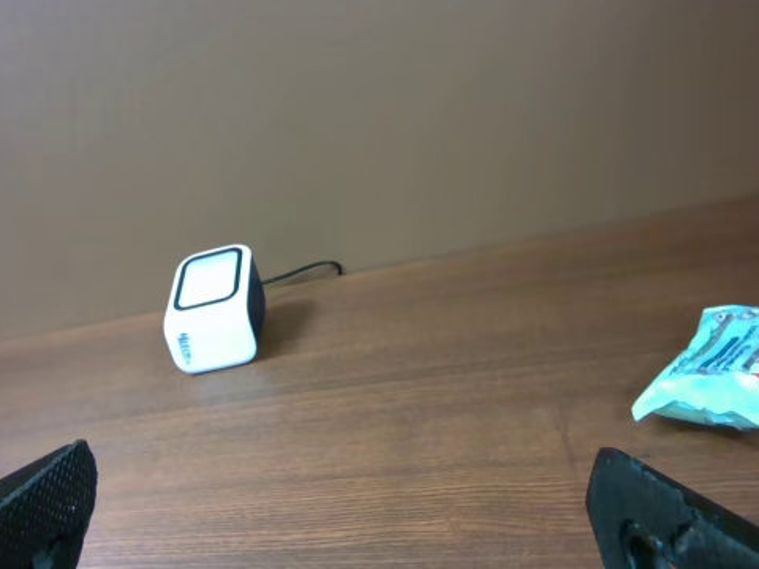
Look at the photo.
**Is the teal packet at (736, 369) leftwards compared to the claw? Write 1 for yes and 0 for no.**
0

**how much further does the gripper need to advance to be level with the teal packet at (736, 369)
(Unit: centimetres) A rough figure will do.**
18 centimetres

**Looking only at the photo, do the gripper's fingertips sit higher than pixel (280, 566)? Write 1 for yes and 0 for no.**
1

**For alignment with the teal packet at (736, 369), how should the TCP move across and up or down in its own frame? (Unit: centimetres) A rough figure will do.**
23 centimetres to the right, then 10 centimetres down

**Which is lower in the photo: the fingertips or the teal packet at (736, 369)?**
the fingertips

